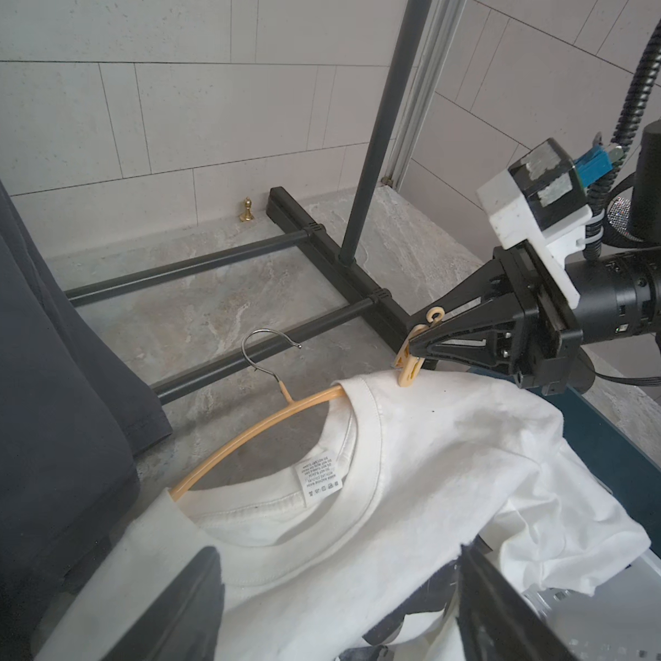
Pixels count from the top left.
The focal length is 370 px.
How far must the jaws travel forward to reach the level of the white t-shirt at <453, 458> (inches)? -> 5.9 in in the pointing direction.
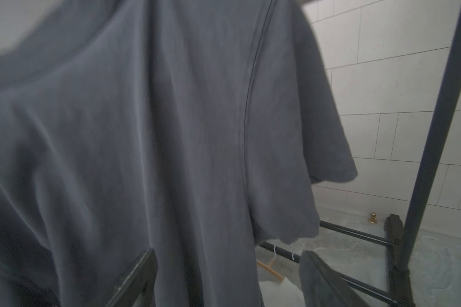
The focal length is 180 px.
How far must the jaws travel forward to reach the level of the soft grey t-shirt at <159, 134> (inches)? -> 3.3 in in the pointing direction.
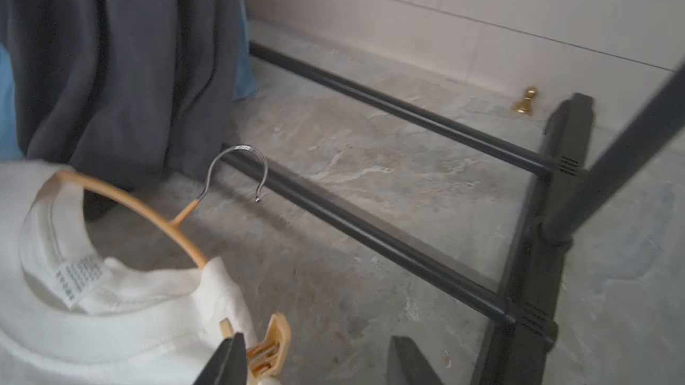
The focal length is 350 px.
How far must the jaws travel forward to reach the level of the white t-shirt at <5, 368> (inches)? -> 2.4 in in the pointing direction.
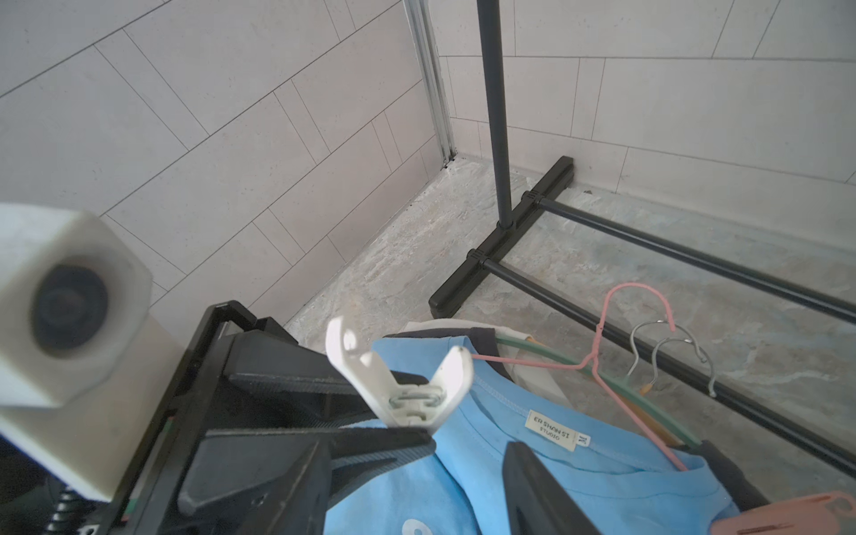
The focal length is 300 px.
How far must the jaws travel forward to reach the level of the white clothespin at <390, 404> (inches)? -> 0.4 in in the pointing direction.
